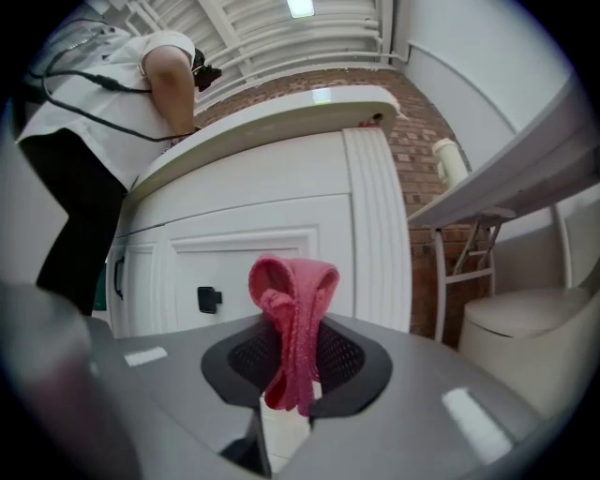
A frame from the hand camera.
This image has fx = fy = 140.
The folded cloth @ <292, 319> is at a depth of 83 mm.
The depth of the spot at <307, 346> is 83 mm.
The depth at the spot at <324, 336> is 83 mm.
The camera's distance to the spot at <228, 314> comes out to 138 mm.
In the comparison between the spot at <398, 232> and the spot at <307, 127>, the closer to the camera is the spot at <398, 232>.
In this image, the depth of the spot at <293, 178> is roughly 146 mm.
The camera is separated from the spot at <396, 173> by 120 mm.
